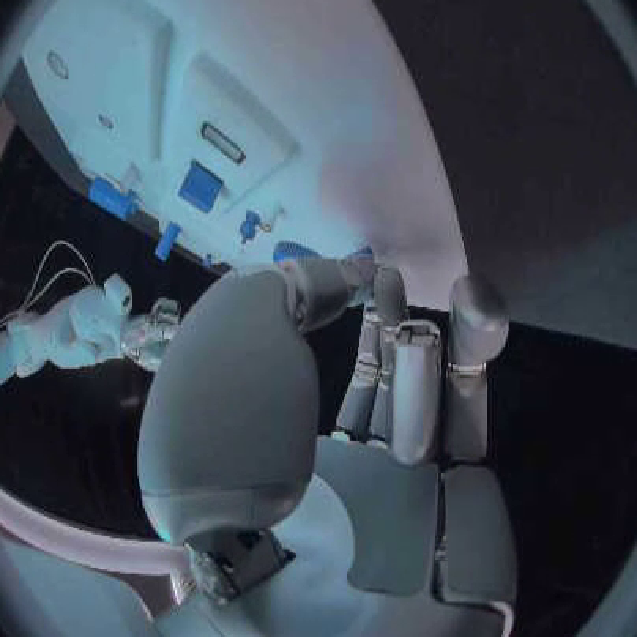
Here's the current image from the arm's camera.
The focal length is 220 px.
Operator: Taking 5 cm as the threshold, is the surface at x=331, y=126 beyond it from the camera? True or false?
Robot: True.
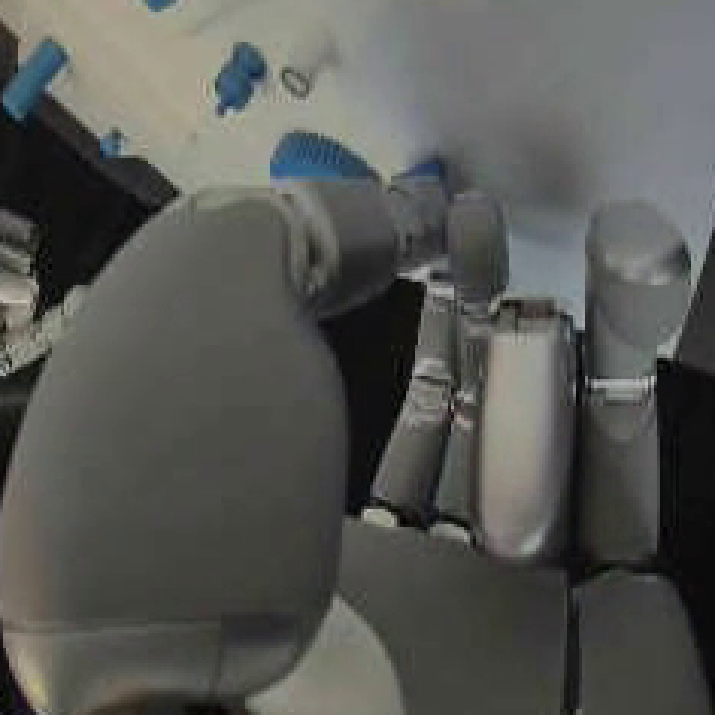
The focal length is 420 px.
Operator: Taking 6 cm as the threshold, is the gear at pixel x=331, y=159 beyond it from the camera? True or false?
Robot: True.
